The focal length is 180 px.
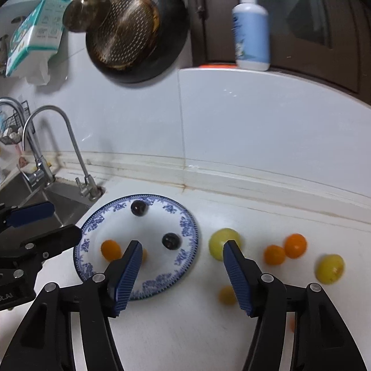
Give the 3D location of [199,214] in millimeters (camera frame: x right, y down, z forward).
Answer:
(26, 55, 323)

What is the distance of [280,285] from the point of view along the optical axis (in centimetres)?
6.5

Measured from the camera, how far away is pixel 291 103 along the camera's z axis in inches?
8.90

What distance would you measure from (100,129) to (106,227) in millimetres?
256

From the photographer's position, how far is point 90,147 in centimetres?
45.2

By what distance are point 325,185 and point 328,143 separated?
9.3 centimetres

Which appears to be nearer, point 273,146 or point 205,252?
point 205,252

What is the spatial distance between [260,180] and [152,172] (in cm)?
24.0

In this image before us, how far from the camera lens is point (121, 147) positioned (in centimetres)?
41.2

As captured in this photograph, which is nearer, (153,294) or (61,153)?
(153,294)

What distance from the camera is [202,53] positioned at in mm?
279

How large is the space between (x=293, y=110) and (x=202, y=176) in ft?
0.73

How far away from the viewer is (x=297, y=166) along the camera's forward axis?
0.28m

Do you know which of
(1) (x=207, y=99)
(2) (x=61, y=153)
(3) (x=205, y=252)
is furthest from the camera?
(2) (x=61, y=153)

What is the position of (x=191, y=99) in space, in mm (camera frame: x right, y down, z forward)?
(11, -155, 287)

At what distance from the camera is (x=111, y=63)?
0.25 m

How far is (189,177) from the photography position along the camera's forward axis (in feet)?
1.23
